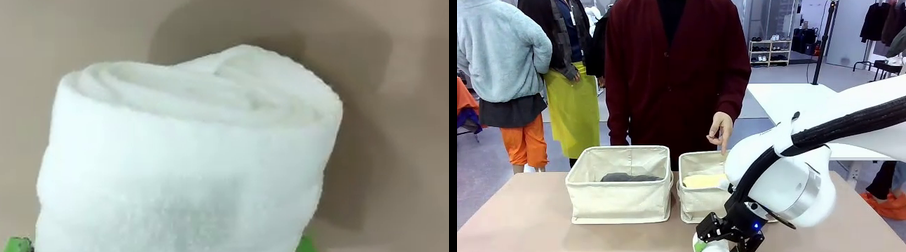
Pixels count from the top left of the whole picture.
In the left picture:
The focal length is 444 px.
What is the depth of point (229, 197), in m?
0.10
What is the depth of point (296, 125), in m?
0.10
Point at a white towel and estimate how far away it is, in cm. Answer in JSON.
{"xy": [185, 191], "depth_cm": 9.3}
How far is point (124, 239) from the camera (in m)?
0.10
